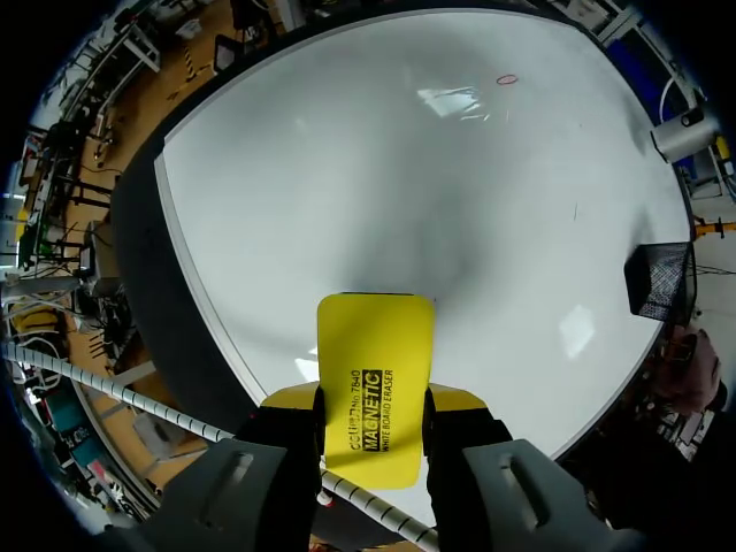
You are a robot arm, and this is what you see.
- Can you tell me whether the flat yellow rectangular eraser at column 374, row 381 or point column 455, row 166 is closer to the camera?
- The flat yellow rectangular eraser at column 374, row 381.
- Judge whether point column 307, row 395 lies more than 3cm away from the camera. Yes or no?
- Yes.
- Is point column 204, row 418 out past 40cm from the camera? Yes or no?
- No.
